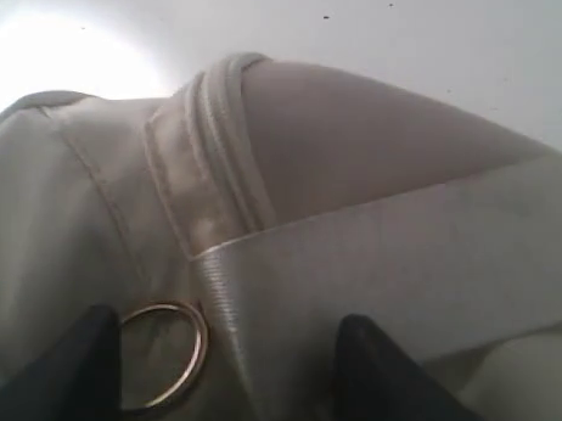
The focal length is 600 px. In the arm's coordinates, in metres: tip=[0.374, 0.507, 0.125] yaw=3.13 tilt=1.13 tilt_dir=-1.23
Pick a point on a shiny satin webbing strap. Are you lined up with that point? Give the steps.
Shiny satin webbing strap: at (462, 274)
Spot straight below the gripper: (250, 369)
Error right in the picture ≈ 0.042 m
Error up in the picture ≈ 0.020 m
Picture right, in the arm's axes = (cos(yaw), sin(yaw)) = (cos(3.13), sin(3.13)) = (-1.000, 0.012)
Picture up, in the arm's axes = (-sin(yaw), cos(yaw)) = (-0.012, -1.000)
Move = error right × picture right + error up × picture up = 0.042 × (-1.000, 0.012) + 0.020 × (-0.012, -1.000) = (-0.042, -0.019) m
New position = tip + move = (0.374, 0.507) + (-0.042, -0.019) = (0.332, 0.488) m
Length of the move = √((-0.042)² + (-0.019)²) = 0.046 m
Lined up (within 0.02 m)? 0.046 ≥ 0.02, so no
